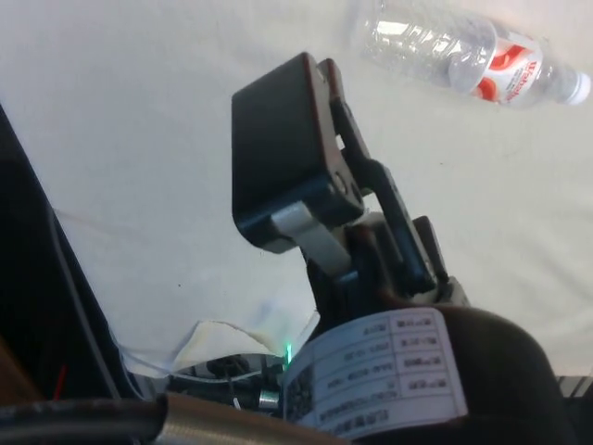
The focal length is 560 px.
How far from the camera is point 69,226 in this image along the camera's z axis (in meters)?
0.695

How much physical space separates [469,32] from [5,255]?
119.1cm

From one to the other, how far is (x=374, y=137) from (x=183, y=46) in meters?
0.216

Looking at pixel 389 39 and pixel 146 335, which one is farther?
pixel 146 335

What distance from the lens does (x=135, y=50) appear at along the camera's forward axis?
52.7 cm

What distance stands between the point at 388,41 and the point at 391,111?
0.425 feet

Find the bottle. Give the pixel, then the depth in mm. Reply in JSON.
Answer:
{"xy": [467, 52], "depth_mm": 473}

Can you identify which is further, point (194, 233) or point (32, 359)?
point (32, 359)

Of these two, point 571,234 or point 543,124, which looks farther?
point 571,234

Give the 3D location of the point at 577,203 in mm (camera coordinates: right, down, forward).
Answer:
(336, -35, 684)

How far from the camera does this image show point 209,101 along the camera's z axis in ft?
1.865

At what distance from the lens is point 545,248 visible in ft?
2.437

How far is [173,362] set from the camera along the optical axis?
35.45 inches

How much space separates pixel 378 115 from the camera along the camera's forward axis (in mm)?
586

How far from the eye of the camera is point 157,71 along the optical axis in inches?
21.41

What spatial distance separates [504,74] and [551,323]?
0.516 m

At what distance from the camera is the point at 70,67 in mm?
539

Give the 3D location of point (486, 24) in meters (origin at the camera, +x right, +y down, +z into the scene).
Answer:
(0.160, -0.177, 0.483)
